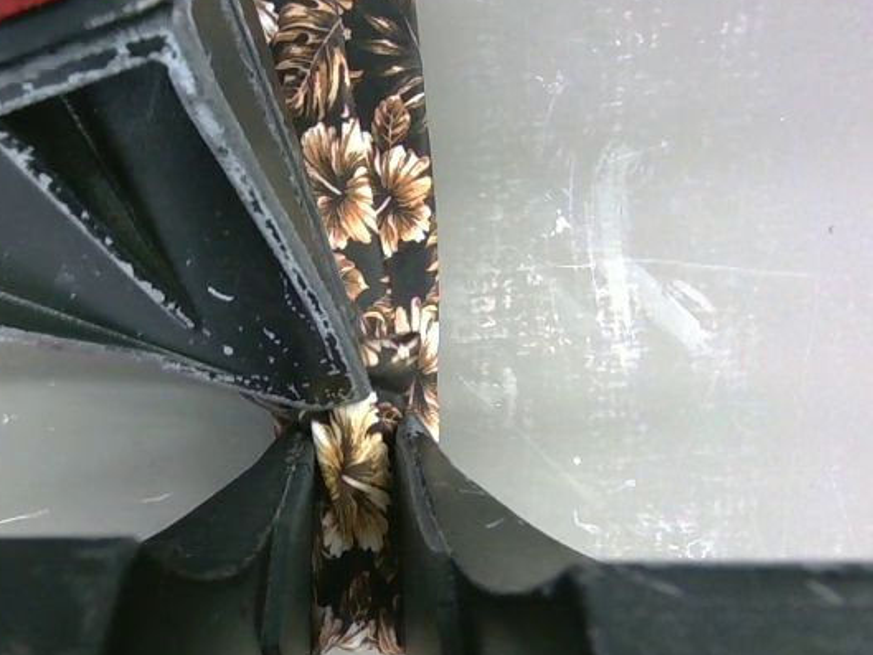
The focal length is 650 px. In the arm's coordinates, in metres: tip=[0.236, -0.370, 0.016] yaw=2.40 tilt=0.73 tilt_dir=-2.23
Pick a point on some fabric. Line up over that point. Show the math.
Fabric: pixel (335, 9)
Where the gripper would land: (357, 430)
Error right in the picture ≈ -0.003 m
Error up in the picture ≈ 0.089 m
Picture right, in the arm's axes = (cos(yaw), sin(yaw)) = (cos(2.40), sin(2.40)) = (-0.737, 0.675)
Picture up, in the arm's axes = (-sin(yaw), cos(yaw)) = (-0.675, -0.737)
Move = error right × picture right + error up × picture up = -0.003 × (-0.737, 0.675) + 0.089 × (-0.675, -0.737) = (-0.058, -0.068) m
New position = tip + move = (0.236, -0.370) + (-0.058, -0.068) = (0.178, -0.438) m
Length of the move = √((-0.058)² + (-0.068)²) = 0.089 m
Lined up already (within 0.02 m)? 0.089 ≥ 0.02, so no
